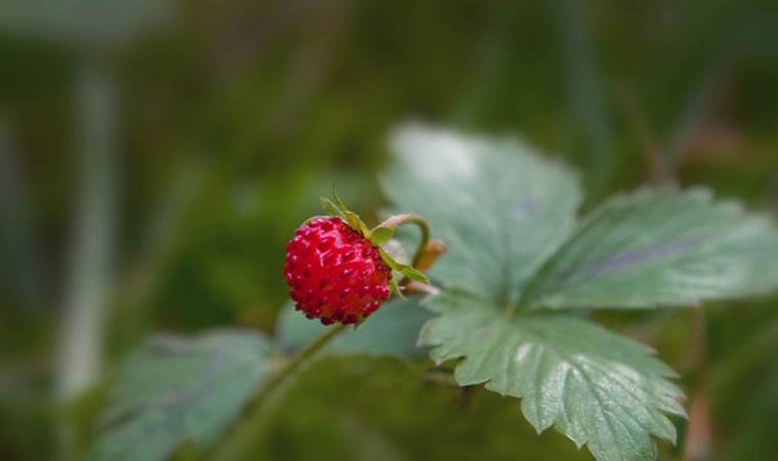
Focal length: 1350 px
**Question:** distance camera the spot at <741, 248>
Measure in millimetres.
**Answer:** 194mm

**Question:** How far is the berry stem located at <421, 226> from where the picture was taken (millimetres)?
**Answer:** 160mm

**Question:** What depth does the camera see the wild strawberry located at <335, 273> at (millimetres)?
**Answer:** 147mm

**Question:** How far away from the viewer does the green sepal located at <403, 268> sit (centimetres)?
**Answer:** 14.7cm

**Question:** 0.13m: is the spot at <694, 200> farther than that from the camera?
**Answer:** Yes

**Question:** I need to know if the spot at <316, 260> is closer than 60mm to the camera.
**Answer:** No

